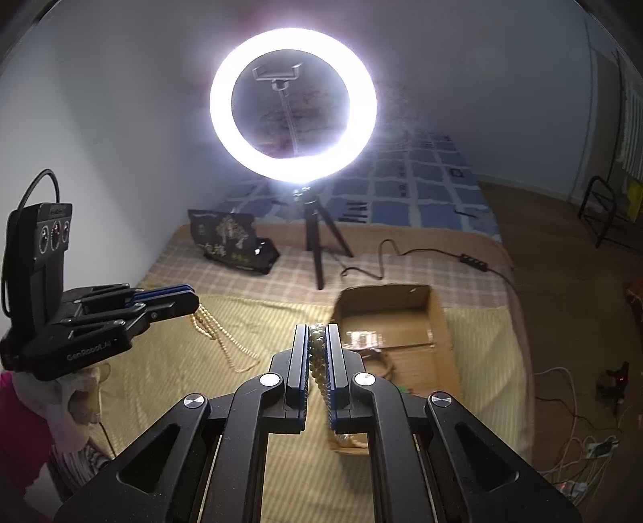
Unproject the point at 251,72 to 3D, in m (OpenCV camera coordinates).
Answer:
(-0.094, -0.281, 0.267)

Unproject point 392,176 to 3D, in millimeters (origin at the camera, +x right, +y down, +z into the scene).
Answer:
(282, -335, 840)

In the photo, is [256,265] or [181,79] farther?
[181,79]

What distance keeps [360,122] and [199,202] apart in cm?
73.1

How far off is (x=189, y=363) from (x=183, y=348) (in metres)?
0.043

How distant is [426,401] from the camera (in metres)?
0.067

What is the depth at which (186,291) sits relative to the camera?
174mm

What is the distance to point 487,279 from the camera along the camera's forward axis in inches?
17.11

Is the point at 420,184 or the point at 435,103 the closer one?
the point at 420,184

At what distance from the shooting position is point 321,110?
0.996ft

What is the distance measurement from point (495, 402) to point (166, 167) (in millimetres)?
1010

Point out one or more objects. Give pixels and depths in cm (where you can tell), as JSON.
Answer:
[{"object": "twisted pearl necklace", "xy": [318, 354]}, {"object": "lit ring light", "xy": [293, 105]}, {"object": "open cardboard box", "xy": [438, 322], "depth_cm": 35.0}]

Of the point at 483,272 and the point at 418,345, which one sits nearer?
the point at 418,345

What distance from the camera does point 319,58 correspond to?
242 millimetres

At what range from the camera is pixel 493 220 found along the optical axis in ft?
1.919

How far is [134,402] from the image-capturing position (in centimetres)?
34.9

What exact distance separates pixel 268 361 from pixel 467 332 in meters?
0.350

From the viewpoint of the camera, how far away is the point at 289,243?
0.619 m
